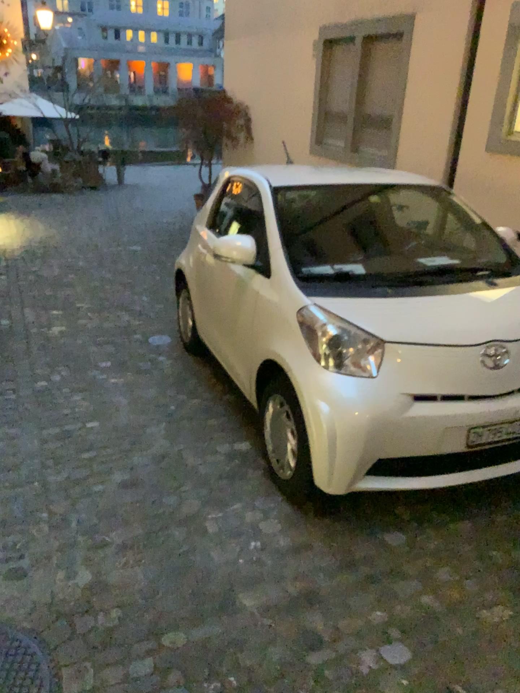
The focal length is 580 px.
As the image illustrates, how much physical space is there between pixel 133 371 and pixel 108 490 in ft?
4.75

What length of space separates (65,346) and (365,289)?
105 inches

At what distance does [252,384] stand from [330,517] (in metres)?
0.86

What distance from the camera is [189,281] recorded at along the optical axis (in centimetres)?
420

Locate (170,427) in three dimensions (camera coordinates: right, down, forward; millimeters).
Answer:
(-520, 523, 3406)

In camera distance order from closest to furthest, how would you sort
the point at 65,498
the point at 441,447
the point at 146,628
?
1. the point at 146,628
2. the point at 441,447
3. the point at 65,498

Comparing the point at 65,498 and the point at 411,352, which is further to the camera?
the point at 65,498

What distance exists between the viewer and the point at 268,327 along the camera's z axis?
284cm

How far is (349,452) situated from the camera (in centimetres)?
242

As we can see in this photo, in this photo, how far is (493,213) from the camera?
142 inches

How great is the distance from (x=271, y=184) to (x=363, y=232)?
1.07m

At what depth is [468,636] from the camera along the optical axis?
81.3 inches

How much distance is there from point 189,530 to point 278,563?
1.40 ft

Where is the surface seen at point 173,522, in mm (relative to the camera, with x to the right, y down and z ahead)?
(-383, 822, 2592)

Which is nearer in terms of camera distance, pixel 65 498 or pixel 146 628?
pixel 146 628

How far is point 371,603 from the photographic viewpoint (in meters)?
2.19

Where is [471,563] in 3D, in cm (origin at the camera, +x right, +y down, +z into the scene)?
(89, 94, 242)

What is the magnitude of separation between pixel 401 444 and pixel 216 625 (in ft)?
3.41

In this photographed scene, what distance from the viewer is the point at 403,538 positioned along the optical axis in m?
2.56

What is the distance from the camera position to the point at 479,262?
10.5 feet

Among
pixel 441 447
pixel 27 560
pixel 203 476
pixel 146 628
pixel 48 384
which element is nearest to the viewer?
pixel 146 628

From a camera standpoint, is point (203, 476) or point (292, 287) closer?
point (292, 287)

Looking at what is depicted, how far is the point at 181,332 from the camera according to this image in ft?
14.8
